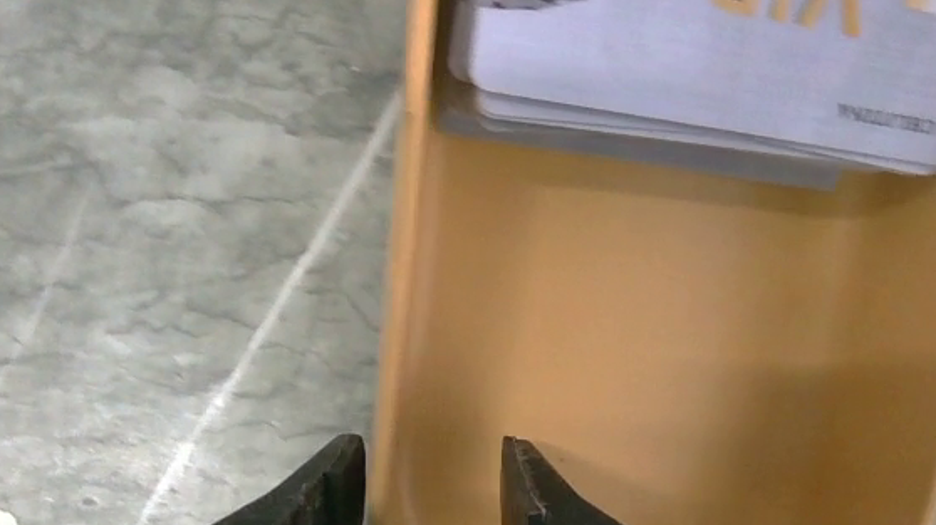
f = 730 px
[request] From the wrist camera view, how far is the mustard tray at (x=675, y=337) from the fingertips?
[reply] ~5.9 cm
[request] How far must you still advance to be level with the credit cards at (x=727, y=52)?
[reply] ~3.1 cm
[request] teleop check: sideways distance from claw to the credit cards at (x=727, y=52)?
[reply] 4.9 cm right
